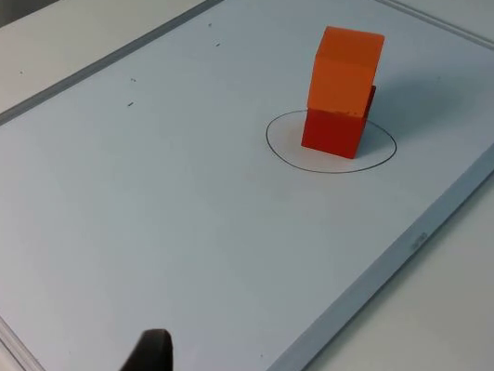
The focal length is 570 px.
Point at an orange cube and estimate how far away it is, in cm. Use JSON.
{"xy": [345, 70], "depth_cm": 46.3}
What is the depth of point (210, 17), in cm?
70.0
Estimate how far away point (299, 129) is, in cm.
55.6
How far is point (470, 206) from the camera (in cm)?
49.0
